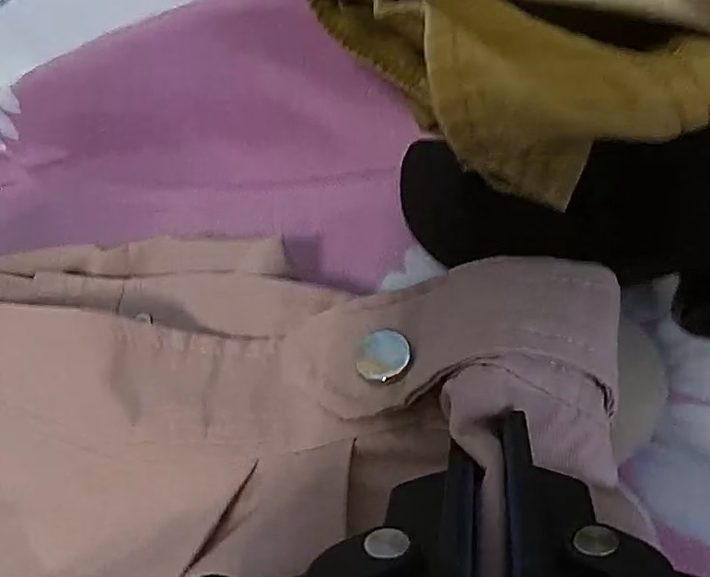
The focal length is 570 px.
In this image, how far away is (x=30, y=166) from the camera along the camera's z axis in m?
0.477

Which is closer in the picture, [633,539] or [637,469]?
[633,539]

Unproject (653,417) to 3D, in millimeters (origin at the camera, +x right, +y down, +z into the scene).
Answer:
(80, 36, 138)

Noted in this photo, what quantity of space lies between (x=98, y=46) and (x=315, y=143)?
0.215 metres

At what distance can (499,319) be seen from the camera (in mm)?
122

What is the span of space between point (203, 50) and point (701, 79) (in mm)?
322

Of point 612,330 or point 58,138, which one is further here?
point 58,138

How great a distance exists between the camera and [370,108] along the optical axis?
30.0 cm

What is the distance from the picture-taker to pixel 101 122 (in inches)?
16.34

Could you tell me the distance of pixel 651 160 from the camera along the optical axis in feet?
0.382

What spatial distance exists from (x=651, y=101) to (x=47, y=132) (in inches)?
19.87

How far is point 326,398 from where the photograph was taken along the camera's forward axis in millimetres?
148

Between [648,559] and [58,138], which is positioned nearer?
[648,559]

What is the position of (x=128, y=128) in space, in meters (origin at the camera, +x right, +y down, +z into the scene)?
(-0.180, -0.119, 0.404)

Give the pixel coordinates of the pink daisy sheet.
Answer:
(183, 154)

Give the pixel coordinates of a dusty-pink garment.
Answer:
(91, 421)

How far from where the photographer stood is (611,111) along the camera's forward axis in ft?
0.324

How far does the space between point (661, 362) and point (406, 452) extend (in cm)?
7.8

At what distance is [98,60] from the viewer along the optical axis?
0.384 metres
